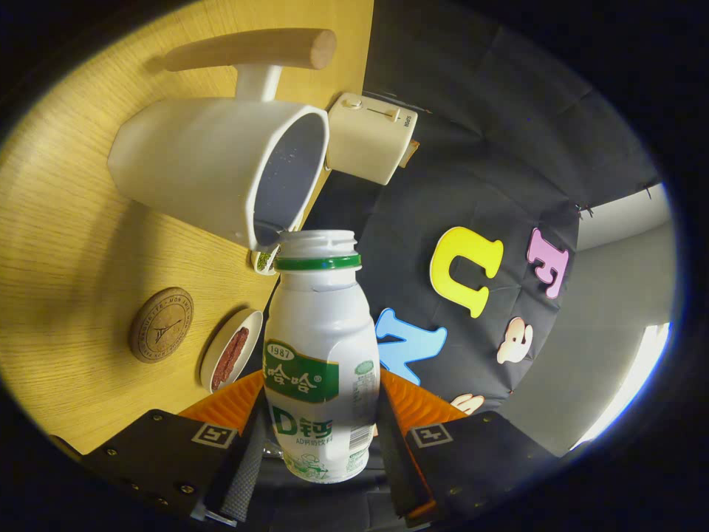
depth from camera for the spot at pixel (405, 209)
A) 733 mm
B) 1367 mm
A
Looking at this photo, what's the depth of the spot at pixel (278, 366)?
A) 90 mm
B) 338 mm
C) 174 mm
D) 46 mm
A
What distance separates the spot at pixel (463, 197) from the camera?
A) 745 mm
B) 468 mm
A
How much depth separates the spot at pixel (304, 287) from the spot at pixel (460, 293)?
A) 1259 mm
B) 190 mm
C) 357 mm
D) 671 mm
D
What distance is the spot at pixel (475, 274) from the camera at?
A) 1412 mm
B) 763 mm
B
